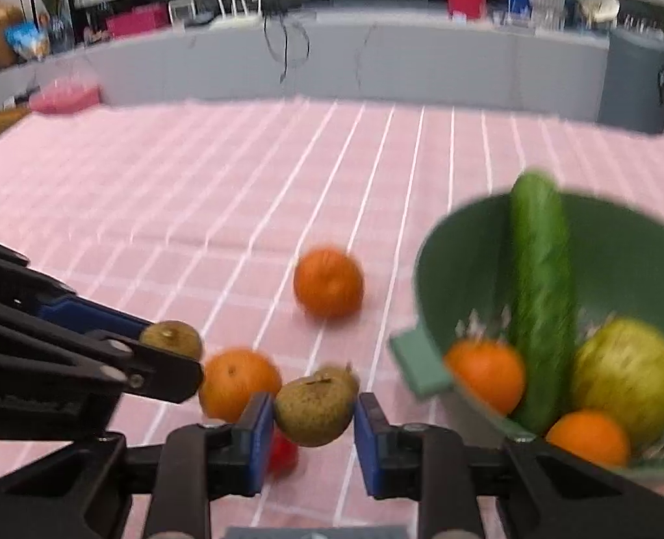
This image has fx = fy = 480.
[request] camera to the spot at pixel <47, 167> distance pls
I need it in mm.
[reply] About 557 mm from the camera.
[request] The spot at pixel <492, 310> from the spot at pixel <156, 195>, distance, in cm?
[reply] About 33.8 cm apart.
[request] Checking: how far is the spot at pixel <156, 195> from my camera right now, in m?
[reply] It's roughly 0.465 m from the lens.
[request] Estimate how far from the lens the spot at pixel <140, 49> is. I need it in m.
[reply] 1.727 m or so.
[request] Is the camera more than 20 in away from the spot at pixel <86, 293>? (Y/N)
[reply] N
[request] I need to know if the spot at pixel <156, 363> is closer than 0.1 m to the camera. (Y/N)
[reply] N
